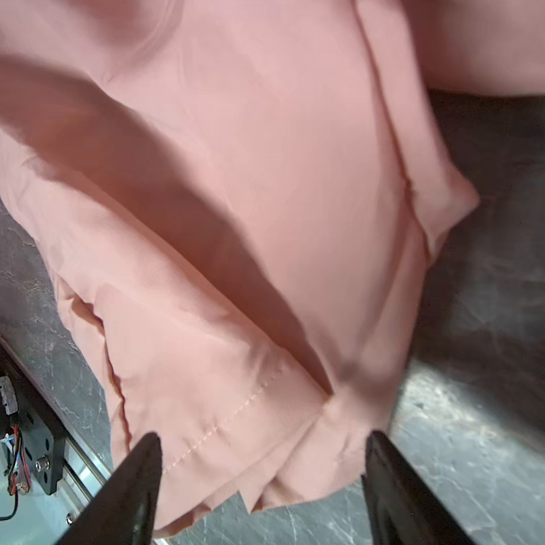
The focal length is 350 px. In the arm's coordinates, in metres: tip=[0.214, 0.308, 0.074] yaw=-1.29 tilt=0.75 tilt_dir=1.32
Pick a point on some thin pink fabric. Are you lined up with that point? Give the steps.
Thin pink fabric: at (238, 195)
Going straight down, the gripper lands at: (305, 412)
Offset right in the picture ≈ -0.027 m
Offset up in the picture ≈ 0.066 m
Picture right, in the arm's axes = (cos(yaw), sin(yaw)) = (cos(-1.29), sin(-1.29)) = (0.277, -0.961)
Picture up, in the arm's axes = (-sin(yaw), cos(yaw)) = (0.961, 0.277)
Move = offset right * picture right + offset up * picture up = -0.027 * (0.277, -0.961) + 0.066 * (0.961, 0.277) = (0.056, 0.044) m
New position = tip + move = (0.214, 0.308) + (0.056, 0.044) = (0.270, 0.352) m
Distance to move = sqrt(0.056^2 + 0.044^2) = 0.071 m
Lined up (within 0.02 m)? 0.071 >= 0.02, so no
